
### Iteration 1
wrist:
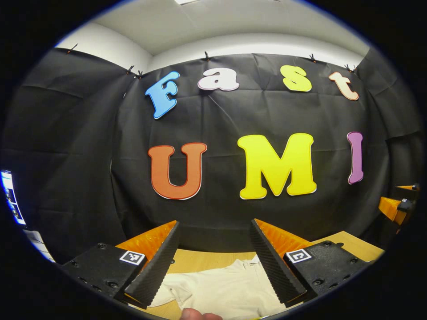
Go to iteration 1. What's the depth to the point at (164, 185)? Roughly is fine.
0.63 metres

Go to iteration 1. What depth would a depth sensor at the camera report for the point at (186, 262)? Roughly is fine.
0.46 metres


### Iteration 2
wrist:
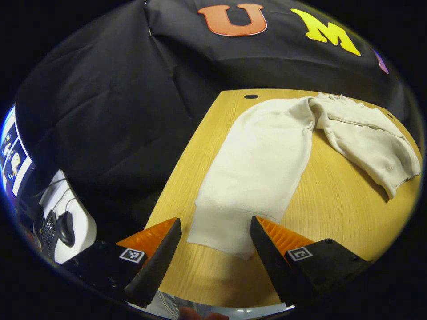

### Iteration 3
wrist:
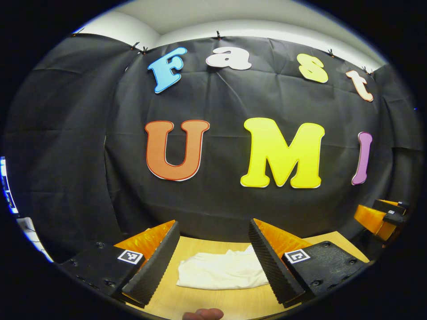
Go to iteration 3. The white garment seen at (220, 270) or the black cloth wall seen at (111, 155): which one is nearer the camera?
the white garment

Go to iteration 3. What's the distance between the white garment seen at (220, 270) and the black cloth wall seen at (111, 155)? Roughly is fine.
0.75 metres

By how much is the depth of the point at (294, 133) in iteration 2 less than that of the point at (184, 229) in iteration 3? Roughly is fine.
0.34 metres

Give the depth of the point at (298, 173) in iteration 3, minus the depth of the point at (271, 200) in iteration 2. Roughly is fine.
0.30 metres

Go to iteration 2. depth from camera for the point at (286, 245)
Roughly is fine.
0.08 metres

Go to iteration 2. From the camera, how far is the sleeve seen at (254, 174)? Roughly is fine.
0.19 metres

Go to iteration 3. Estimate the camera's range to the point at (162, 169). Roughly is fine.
0.57 metres

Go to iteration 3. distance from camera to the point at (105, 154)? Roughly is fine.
0.57 metres

